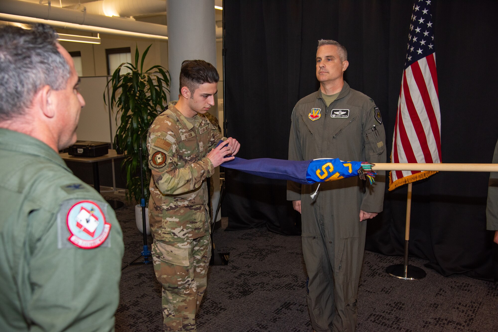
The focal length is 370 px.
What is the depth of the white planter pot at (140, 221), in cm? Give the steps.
Edges: (139, 204), (142, 232)
Physical size ~ 33.5 cm
Apparent size = sqrt((142 - 139)**2 + (232 - 204)**2) = 28 px
Distance from the camera = focal length * physical size / apparent size = 370 * 33.5 / 28 = 442.7 cm
